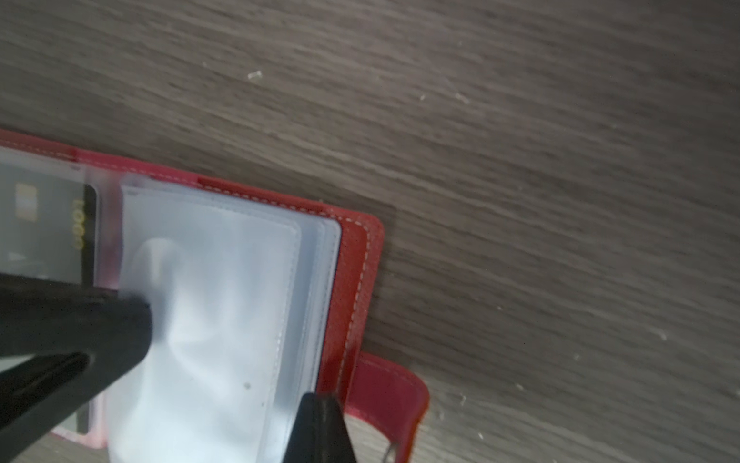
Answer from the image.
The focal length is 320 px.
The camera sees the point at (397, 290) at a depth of 4 inches.
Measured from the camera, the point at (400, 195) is 4 inches away.
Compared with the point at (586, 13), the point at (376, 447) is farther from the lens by 1 inch.
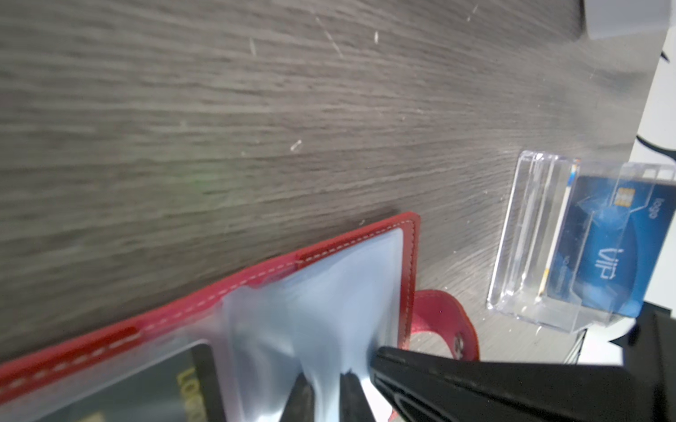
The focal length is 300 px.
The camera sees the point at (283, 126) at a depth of 3 inches.
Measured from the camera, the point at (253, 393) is 3 inches away.
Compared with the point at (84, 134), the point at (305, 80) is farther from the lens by 1 inch.
